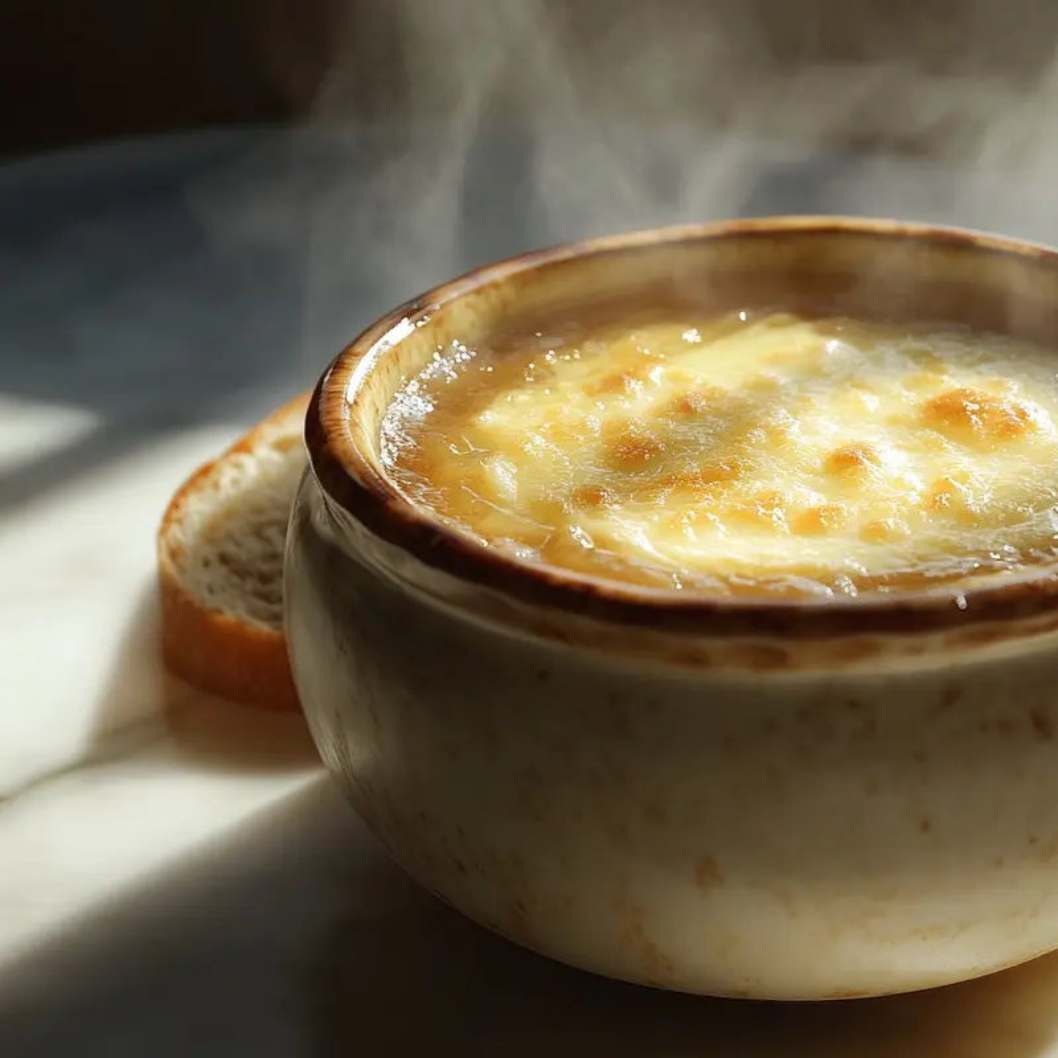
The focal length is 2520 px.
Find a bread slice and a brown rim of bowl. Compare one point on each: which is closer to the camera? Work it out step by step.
Bread slice: pixel (233, 565), depth ≈ 40.5 cm
Brown rim of bowl: pixel (812, 612), depth ≈ 27.8 cm
Depths: 27.8 < 40.5
Closer to the camera: brown rim of bowl
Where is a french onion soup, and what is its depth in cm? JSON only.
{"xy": [792, 451], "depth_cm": 34.0}
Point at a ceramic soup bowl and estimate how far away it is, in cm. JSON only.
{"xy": [786, 701], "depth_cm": 28.5}
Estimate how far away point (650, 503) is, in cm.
32.6
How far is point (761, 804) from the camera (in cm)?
28.7
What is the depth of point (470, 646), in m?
0.295
